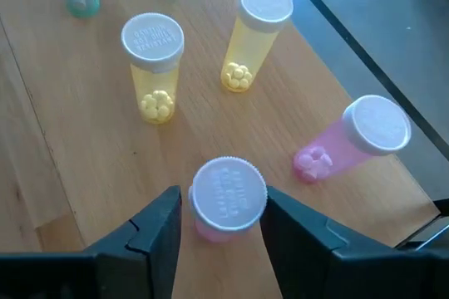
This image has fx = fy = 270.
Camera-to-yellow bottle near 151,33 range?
~11.1 centimetres

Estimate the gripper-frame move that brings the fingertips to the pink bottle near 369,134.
Right 6.0 centimetres; up 2.3 centimetres; forward 1.0 centimetres

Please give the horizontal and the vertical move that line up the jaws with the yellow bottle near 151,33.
Left 3.0 centimetres; up 6.2 centimetres

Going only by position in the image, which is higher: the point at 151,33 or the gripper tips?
The point at 151,33

